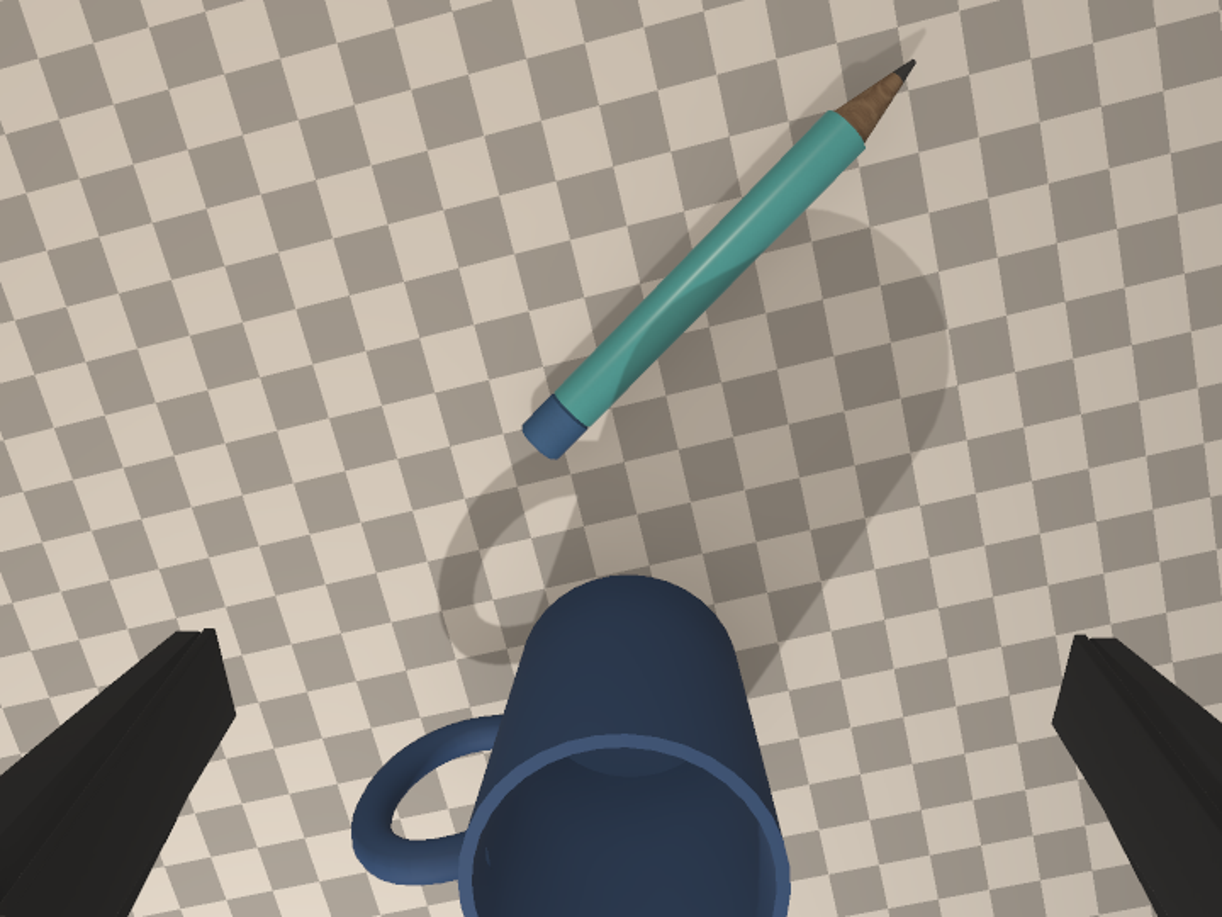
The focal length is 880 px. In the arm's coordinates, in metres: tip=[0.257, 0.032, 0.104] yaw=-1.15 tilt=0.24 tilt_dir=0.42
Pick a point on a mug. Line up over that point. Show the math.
Mug: at (601, 802)
Spot straight below the gripper: (639, 425)
Error right in the picture ≈ -0.011 m
Error up in the picture ≈ -0.113 m
Picture right, in the arm's axes = (cos(yaw), sin(yaw)) = (cos(-1.15), sin(-1.15)) = (0.408, -0.913)
Picture up, in the arm's axes = (-sin(yaw), cos(yaw)) = (0.913, 0.408)
Move = error right × picture right + error up × picture up = -0.011 × (0.408, -0.913) + (-0.113) × (0.913, 0.408) = (-0.108, -0.036) m
New position = tip + move = (0.257, 0.032) + (-0.108, -0.036) = (0.149, -0.004) m
Distance to move = √((-0.108)² + (-0.036)²) = 0.114 m
Lined up before moving (within 0.02 m)? 0.114 ≥ 0.02, so no
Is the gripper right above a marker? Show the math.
Marker: at (710, 267)
Spot straight below the gripper: (639, 425)
Error right in the picture ≈ 0.020 m
Error up in the picture ≈ 0.047 m
Picture right, in the arm's axes = (cos(yaw), sin(yaw)) = (cos(-1.15), sin(-1.15)) = (0.408, -0.913)
Picture up, in the arm's axes = (-sin(yaw), cos(yaw)) = (0.913, 0.408)
Move = error right × picture right + error up × picture up = 0.020 × (0.408, -0.913) + 0.047 × (0.913, 0.408) = (0.051, 0.001) m
New position = tip + move = (0.257, 0.032) + (0.051, 0.001) = (0.308, 0.033) m
Distance to move = √(0.051² + 0.001²) = 0.051 m
Lined up (within 0.02 m)? 0.051 ≥ 0.02, so no
